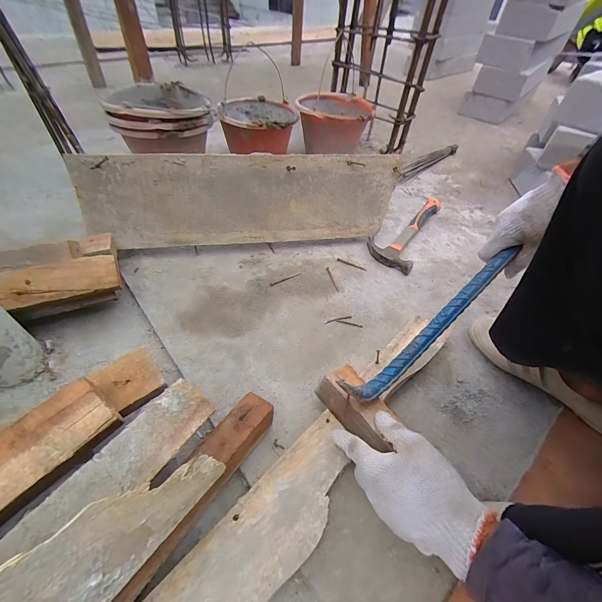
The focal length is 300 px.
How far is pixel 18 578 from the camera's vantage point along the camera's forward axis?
0.18 metres

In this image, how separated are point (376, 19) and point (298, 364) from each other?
97.2 centimetres

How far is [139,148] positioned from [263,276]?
1.613 feet

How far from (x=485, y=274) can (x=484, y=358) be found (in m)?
0.18

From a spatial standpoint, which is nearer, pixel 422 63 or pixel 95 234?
pixel 95 234

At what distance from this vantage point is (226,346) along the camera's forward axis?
0.51 m

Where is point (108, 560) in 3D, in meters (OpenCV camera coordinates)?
(-0.138, 0.186, 0.216)

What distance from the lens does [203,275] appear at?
619mm

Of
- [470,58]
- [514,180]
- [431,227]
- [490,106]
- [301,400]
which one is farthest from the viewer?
[470,58]

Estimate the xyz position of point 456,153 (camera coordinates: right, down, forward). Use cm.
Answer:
(56.0, -53.2, 108.1)

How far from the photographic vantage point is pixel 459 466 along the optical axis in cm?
40.5

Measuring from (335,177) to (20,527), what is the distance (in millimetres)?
674

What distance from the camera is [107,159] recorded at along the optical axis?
1.784ft

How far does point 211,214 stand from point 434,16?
770mm

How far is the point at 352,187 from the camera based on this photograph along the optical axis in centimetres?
65.7

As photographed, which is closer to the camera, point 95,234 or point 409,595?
point 409,595

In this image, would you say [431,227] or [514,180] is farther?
[514,180]

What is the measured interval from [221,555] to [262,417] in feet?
0.45

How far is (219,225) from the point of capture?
2.096 feet

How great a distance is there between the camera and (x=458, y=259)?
27.96 inches

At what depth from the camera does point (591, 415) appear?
0.43 metres

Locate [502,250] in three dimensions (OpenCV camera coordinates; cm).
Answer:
(28.9, -7.3, 43.1)

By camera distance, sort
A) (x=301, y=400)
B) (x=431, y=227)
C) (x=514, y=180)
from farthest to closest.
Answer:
(x=514, y=180)
(x=431, y=227)
(x=301, y=400)
